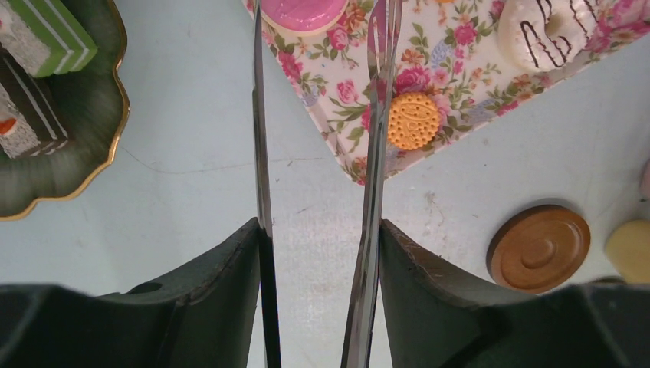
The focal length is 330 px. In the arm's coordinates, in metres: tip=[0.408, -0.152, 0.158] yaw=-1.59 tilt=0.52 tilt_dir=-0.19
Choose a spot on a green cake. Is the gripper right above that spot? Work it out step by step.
Green cake: pixel (46, 40)
Spot straight below the gripper: (307, 144)
Gap right in the picture ≈ -0.153 m
Gap up in the picture ≈ 0.080 m
Picture right, in the arm's axes = (cos(yaw), sin(yaw)) = (cos(-1.59), sin(-1.59)) = (-0.019, -1.000)
Picture up, in the arm's axes = (-sin(yaw), cos(yaw)) = (1.000, -0.019)
Move = gap right · picture right + gap up · picture up = -0.153 · (-0.019, -1.000) + 0.080 · (1.000, -0.019) = (0.083, 0.151) m
Target = tip + move = (0.408, -0.152) + (0.083, 0.151) = (0.491, -0.001) m
Distance to move = √(0.083² + 0.151²) = 0.172 m
Lined up (within 0.02 m)? 0.172 ≥ 0.02, so no
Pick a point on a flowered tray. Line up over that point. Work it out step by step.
Flowered tray: pixel (454, 68)
Spot straight below the gripper: (307, 144)
Gap right in the picture ≈ 0.123 m
Gap up in the picture ≈ 0.061 m
Picture right, in the arm's axes = (cos(yaw), sin(yaw)) = (cos(-1.59), sin(-1.59)) = (-0.019, -1.000)
Picture up, in the arm's axes = (-sin(yaw), cos(yaw)) = (1.000, -0.019)
Move = gap right · picture right + gap up · picture up = 0.123 · (-0.019, -1.000) + 0.061 · (1.000, -0.019) = (0.059, -0.124) m
Target = tip + move = (0.408, -0.152) + (0.059, -0.124) = (0.467, -0.276) m
Distance to move = √(0.059² + (-0.124)²) = 0.137 m
Lined up to begin with (within 0.02 m)? 0.137 ≥ 0.02, so no
